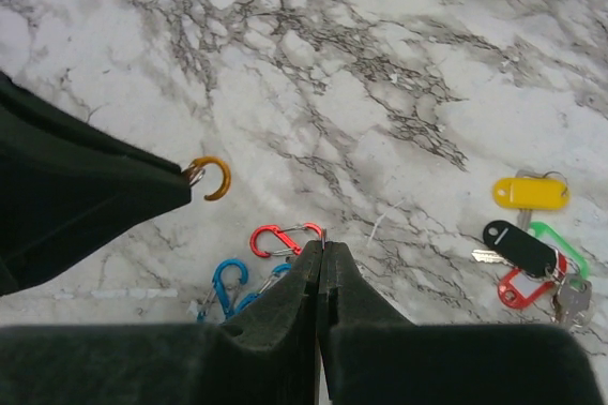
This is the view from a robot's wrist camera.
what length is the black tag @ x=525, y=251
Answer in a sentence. At its longest, the black tag @ x=525, y=251 measures roughly 1.9in.
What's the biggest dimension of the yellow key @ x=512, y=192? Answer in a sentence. In the real world, the longest dimension of the yellow key @ x=512, y=192 is about 1.9in.
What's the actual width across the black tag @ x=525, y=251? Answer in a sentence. The width of the black tag @ x=525, y=251 is 0.8in.
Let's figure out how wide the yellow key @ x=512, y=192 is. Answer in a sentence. The width across the yellow key @ x=512, y=192 works out to 0.8in.
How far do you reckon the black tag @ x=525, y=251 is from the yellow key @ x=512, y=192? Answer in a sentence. The estimated distance from the yellow key @ x=512, y=192 to the black tag @ x=525, y=251 is 1.6in.
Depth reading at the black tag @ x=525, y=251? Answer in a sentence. The black tag @ x=525, y=251 has a depth from the camera of 10.6in.
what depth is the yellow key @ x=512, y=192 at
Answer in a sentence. The depth of the yellow key @ x=512, y=192 is 11.3in.
